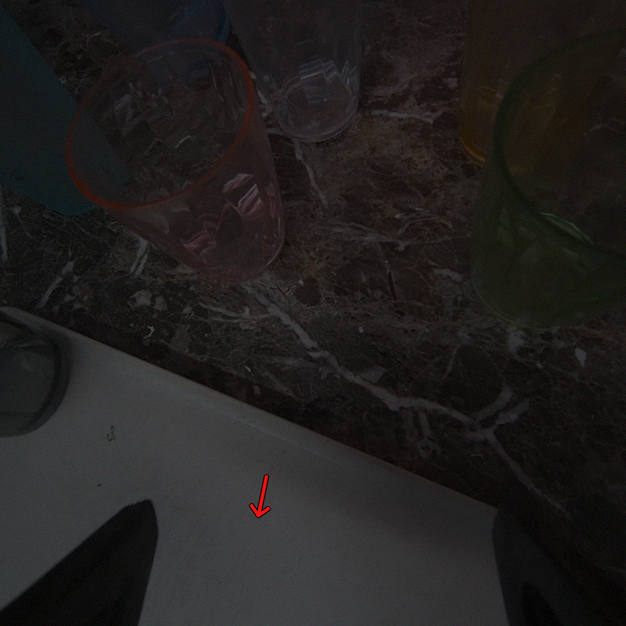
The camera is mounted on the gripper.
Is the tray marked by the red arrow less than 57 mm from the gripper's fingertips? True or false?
false
